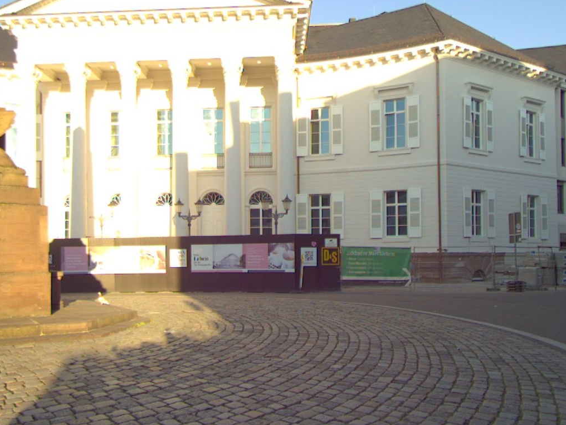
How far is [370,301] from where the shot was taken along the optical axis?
49.7 ft

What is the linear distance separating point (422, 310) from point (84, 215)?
2614 cm

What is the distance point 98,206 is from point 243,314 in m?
25.4

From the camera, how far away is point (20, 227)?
8.91 m

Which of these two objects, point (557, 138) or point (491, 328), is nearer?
point (491, 328)

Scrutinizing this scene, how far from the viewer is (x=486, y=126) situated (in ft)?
114

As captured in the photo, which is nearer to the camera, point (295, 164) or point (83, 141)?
point (83, 141)

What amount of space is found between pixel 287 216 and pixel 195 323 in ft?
69.3

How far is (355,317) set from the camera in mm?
11186

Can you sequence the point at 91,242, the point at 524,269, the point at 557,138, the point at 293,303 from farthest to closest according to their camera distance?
the point at 557,138 > the point at 524,269 > the point at 91,242 > the point at 293,303

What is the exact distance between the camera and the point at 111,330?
27.3ft

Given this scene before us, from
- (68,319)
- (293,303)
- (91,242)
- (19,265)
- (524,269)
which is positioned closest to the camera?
(68,319)

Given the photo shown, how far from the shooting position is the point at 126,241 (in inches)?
1011

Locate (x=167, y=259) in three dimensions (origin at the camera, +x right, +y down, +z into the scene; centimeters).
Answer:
(-549, 213, 2563)

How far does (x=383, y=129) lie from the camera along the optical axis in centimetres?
3405

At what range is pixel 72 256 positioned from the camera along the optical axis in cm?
2534

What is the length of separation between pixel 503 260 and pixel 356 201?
8722mm

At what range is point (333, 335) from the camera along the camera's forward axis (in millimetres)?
8877

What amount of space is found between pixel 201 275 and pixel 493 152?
2023 cm

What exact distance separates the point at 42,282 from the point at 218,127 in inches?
1039

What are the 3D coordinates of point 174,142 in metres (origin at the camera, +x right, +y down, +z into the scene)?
(-6.11, -3.78, 30.62)

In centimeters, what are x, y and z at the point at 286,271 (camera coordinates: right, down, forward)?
(13, 254, 2455)

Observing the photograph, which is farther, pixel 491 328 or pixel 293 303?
pixel 293 303
